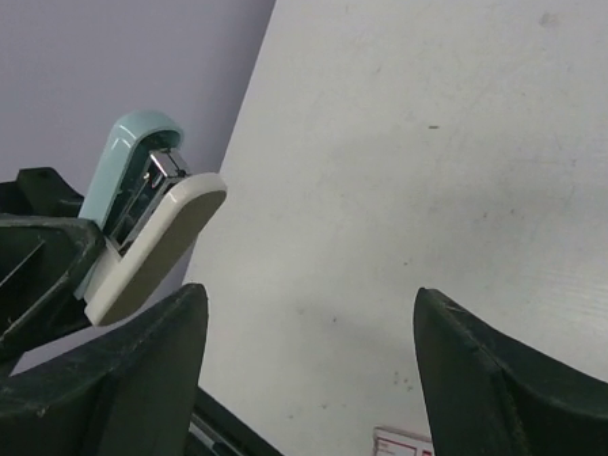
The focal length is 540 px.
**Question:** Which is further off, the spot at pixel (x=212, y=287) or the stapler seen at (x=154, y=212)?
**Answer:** the spot at pixel (x=212, y=287)

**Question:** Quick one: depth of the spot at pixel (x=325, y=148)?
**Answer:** Roughly 0.618 m.

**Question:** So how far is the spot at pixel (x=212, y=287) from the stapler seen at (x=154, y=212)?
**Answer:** It's about 0.517 m.

